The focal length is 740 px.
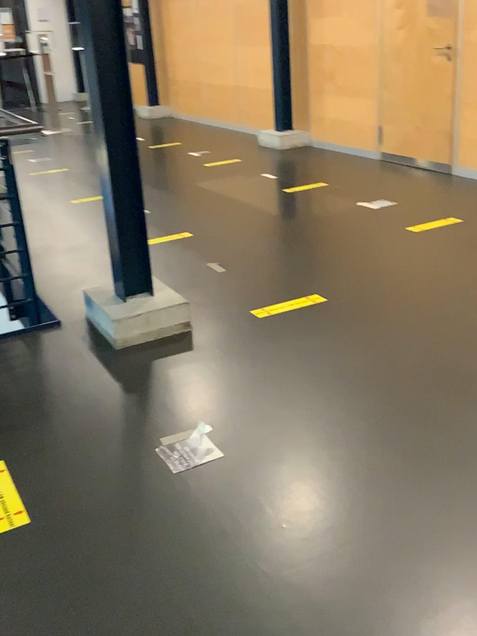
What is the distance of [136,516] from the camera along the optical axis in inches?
89.0

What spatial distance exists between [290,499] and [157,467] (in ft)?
1.57

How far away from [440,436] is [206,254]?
236 cm

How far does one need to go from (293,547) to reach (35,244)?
3425 mm

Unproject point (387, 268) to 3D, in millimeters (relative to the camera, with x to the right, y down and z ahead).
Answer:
(840, -277, 4170)

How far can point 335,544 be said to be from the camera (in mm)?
2087

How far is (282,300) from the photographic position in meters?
3.79

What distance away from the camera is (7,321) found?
3.64 m

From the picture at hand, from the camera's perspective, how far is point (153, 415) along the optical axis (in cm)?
283

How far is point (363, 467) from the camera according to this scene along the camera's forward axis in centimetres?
242

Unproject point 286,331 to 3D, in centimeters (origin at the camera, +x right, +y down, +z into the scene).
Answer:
(22, 6, 346)

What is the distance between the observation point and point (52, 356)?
339cm

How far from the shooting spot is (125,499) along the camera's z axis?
2343 millimetres

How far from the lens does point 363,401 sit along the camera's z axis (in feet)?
9.26

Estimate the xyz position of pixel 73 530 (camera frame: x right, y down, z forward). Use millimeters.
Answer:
(-486, 625, 2213)
